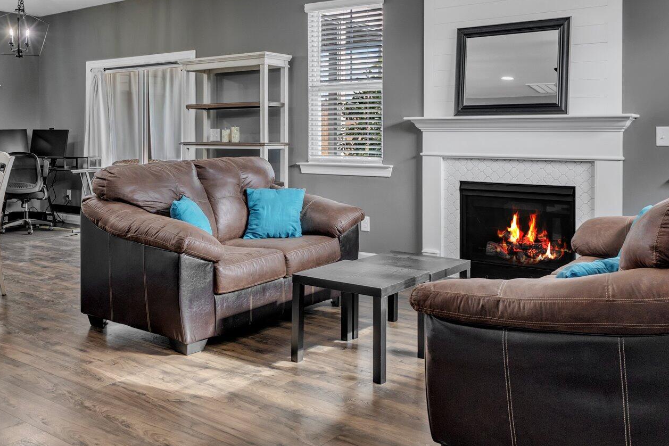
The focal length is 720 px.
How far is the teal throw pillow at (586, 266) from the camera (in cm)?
253.5
